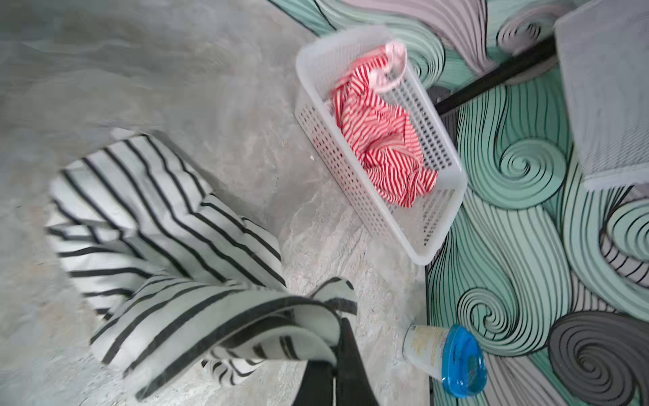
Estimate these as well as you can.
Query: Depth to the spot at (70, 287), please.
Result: Approximately 21.3 centimetres
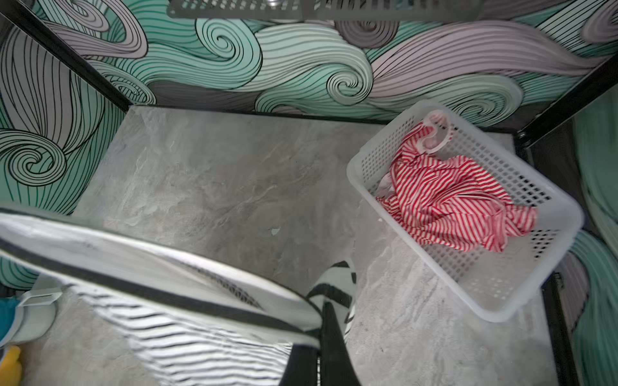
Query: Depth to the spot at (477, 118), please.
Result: Approximately 57.8 centimetres
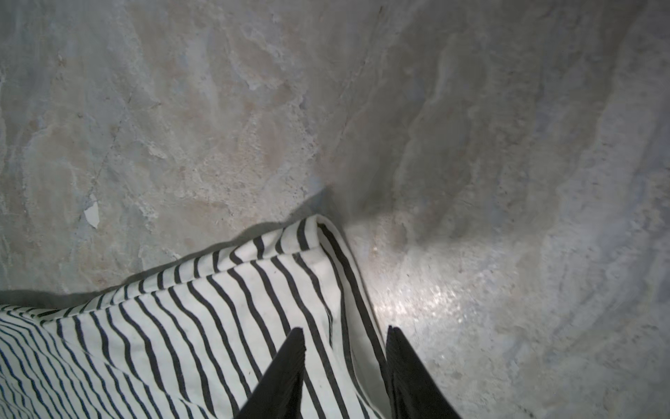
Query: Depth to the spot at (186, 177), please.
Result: Approximately 14.9 centimetres
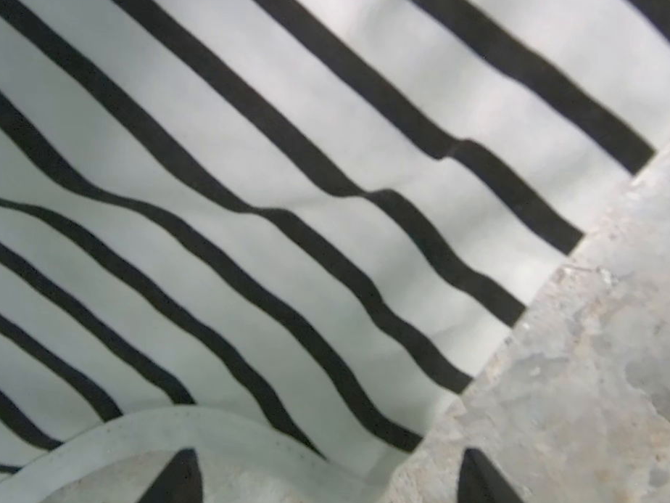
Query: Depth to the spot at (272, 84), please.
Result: Approximately 9.5 centimetres
